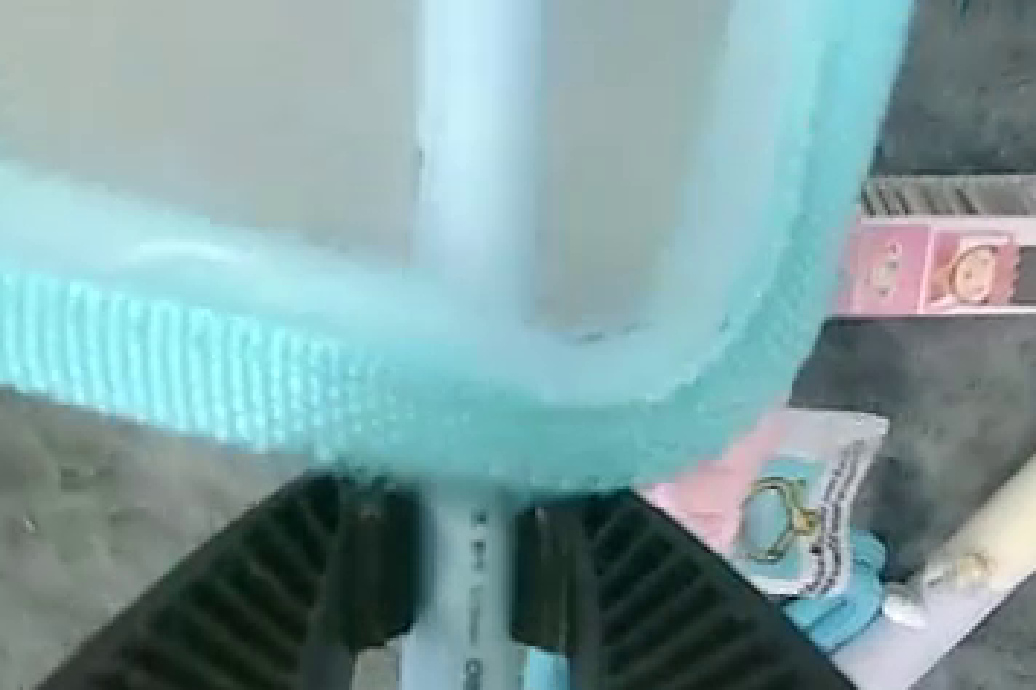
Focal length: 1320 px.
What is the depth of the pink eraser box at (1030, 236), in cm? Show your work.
True size ~ 2.0 cm
Edge pixels: (1030, 176), (1030, 312)
Size in pixels = 312 - 176 = 136 px
Depth = focal length * true size / size in pixels = 1320 * 2.0 / 136 = 19.4 cm
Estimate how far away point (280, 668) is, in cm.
9.8
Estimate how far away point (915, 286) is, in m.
0.19
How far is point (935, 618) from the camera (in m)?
0.21
